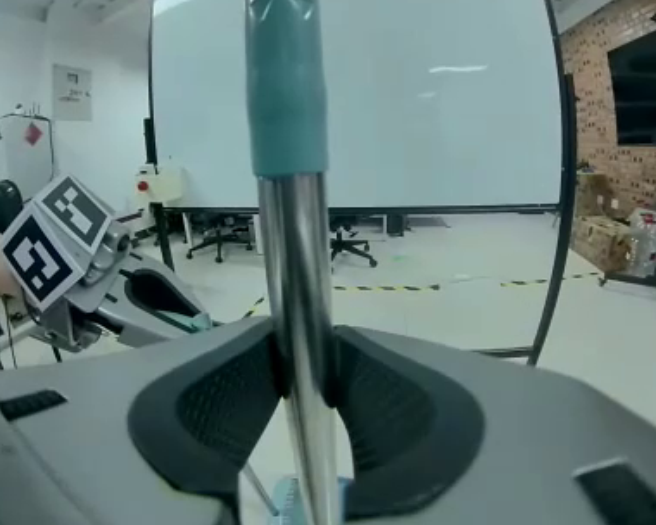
Q: Which one is closer to the lens, the surface at column 123, row 142 or the surface at column 133, row 11, in this image?
A: The surface at column 133, row 11
Q: Which one is closer to the lens, the surface at column 176, row 16 or the surface at column 154, row 270, in this image?
A: The surface at column 154, row 270
Q: Which one is closer to the lens, the surface at column 473, row 64 or the surface at column 539, row 228, in this image?
A: The surface at column 473, row 64
